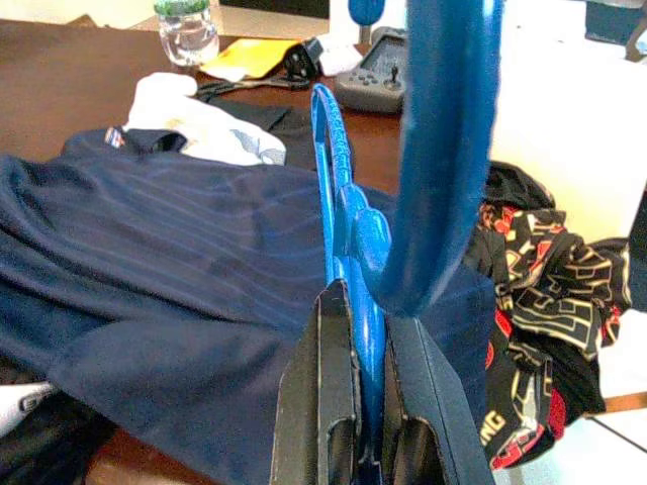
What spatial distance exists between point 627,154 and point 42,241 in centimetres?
60.3

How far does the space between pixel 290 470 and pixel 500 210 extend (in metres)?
0.639

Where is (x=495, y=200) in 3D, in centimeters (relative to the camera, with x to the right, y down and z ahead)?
(26.5, -5.8, 62.4)

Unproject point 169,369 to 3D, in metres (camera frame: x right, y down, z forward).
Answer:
(-0.072, 0.063, 0.203)

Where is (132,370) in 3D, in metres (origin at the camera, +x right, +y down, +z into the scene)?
(-0.088, 0.062, 0.199)

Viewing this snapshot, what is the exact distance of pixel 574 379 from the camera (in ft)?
1.806

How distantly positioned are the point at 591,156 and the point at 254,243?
0.494 meters

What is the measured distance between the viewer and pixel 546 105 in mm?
567

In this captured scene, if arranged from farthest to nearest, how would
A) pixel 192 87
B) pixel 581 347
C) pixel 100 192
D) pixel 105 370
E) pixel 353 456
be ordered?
pixel 581 347, pixel 192 87, pixel 100 192, pixel 105 370, pixel 353 456

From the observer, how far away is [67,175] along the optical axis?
27.2 centimetres

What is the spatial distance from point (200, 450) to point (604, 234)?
559 mm

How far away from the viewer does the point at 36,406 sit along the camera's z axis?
20.8cm

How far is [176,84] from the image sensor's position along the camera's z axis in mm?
373

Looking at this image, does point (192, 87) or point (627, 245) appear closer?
point (192, 87)

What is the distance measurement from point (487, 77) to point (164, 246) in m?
0.231

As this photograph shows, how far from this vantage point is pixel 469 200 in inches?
2.06

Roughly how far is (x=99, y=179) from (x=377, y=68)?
0.373 metres

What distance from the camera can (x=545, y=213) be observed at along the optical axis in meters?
0.576

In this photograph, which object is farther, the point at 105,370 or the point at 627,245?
the point at 627,245

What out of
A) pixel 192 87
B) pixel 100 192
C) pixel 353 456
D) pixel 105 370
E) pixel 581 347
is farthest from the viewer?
pixel 581 347

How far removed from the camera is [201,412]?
20.6 centimetres

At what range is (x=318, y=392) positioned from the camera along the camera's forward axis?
0.068m
